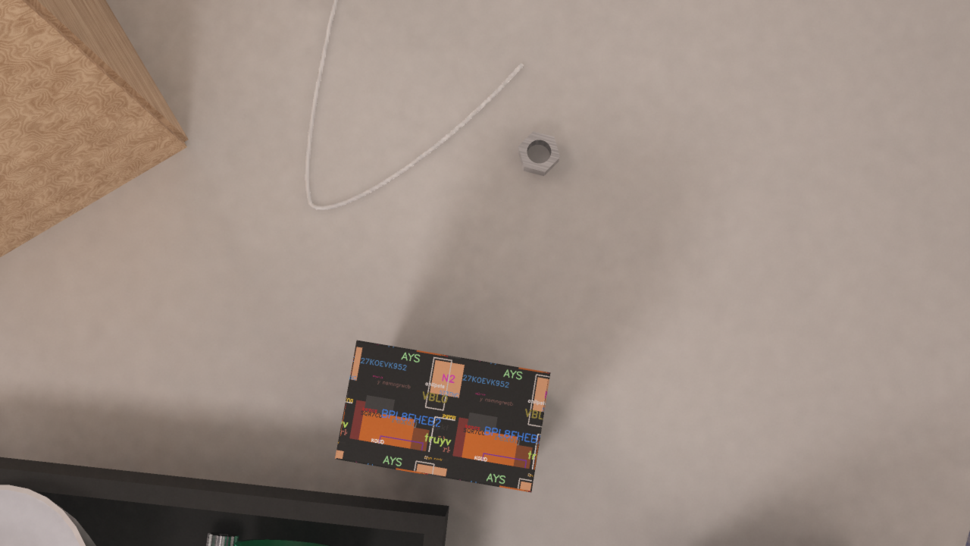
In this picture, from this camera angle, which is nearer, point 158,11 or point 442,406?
point 442,406

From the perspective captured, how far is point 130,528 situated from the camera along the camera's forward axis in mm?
721

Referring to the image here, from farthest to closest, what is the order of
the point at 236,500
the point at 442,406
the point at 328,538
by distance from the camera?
the point at 328,538, the point at 236,500, the point at 442,406

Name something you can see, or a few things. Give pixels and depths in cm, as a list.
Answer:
- box (443,415): 55.8 cm

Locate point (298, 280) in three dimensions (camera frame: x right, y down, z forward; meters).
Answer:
(-0.128, 0.005, 0.745)

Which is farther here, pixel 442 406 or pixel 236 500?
pixel 236 500

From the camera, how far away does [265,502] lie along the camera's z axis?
65.3 centimetres

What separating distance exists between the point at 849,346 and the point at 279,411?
0.39m

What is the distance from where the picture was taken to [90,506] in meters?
0.72

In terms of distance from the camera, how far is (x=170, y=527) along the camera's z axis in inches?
28.40

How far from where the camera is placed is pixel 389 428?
55.7cm

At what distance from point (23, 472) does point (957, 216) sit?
63.5 cm

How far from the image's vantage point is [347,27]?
768 mm

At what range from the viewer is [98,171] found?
709 millimetres

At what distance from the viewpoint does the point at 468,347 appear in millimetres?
739

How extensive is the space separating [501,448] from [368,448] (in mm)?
68

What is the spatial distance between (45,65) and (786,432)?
511mm

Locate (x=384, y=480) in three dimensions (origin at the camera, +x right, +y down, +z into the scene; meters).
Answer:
(-0.068, 0.139, 0.728)
